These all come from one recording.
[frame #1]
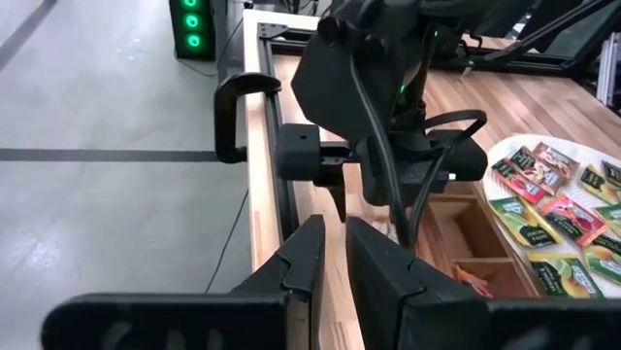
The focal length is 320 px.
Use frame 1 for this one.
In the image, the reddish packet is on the right.
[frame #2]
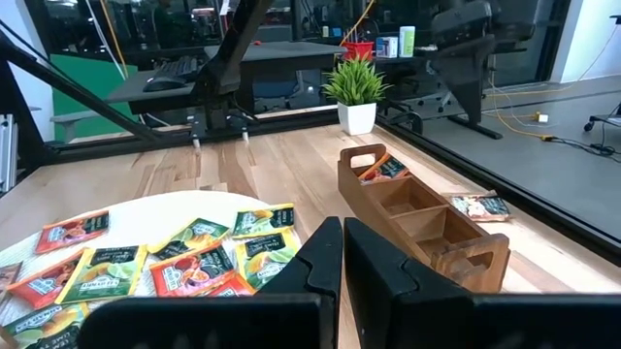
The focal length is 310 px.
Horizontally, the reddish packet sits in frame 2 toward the left.
